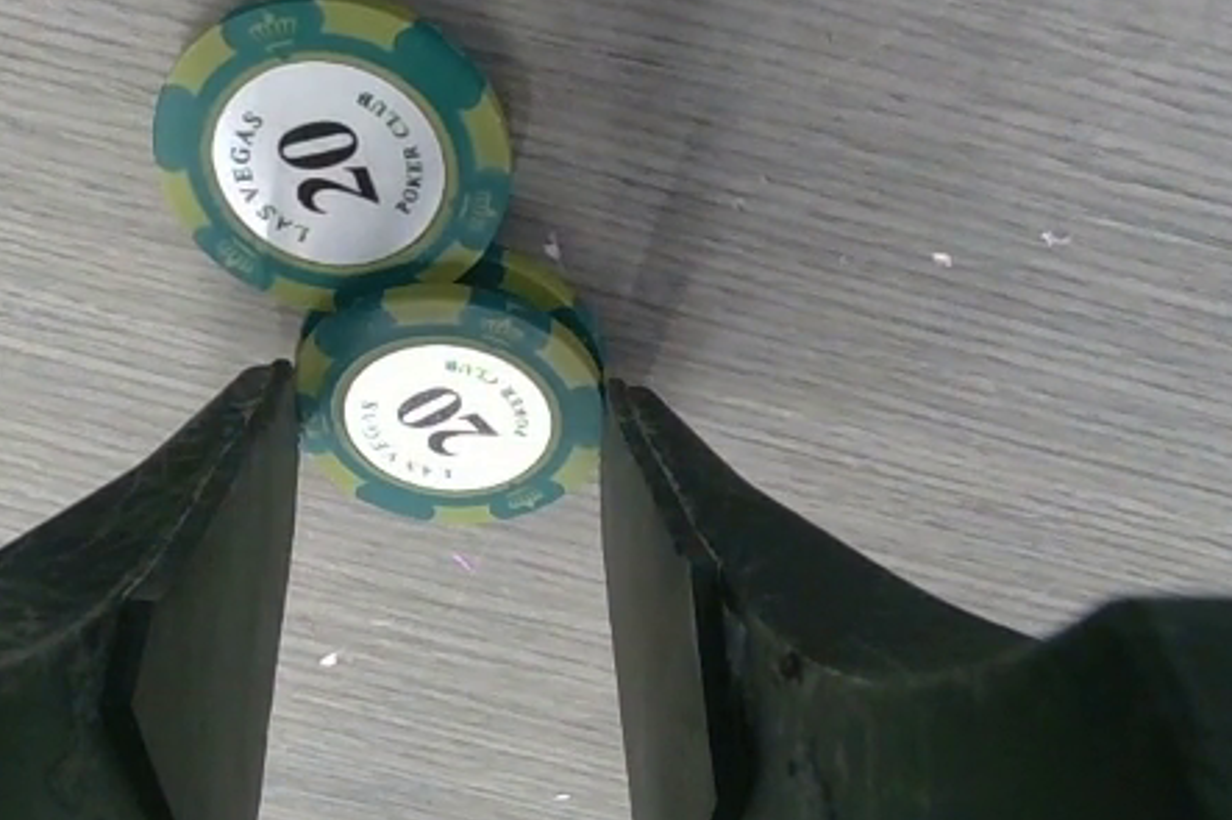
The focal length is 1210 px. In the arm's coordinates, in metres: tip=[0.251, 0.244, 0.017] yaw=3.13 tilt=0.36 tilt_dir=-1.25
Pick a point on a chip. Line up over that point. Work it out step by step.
Chip: at (329, 120)
Where the gripper would land: (446, 406)
Offset right in the picture ≈ -0.012 m
Offset up in the picture ≈ 0.038 m
Picture right, in the arm's axes = (cos(yaw), sin(yaw)) = (cos(3.13), sin(3.13)) = (-1.000, 0.012)
Picture up, in the arm's axes = (-sin(yaw), cos(yaw)) = (-0.012, -1.000)
Move = offset right × picture right + offset up × picture up = -0.012 × (-1.000, 0.012) + 0.038 × (-0.012, -1.000) = (0.012, -0.038) m
New position = tip + move = (0.251, 0.244) + (0.012, -0.038) = (0.263, 0.206) m
Length of the move = √(0.012² + (-0.038)²) = 0.040 m
Lined up before the move (within 0.02 m)? 0.040 ≥ 0.02, so no
